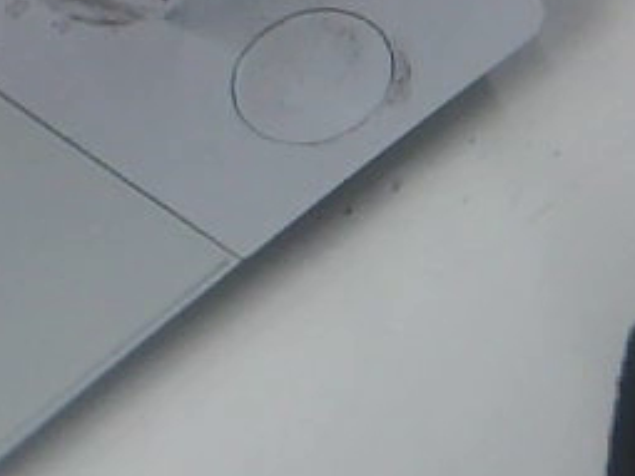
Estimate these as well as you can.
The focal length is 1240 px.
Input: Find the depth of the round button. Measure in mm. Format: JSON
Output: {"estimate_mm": 264}
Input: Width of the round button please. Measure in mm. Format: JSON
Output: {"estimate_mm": 36}
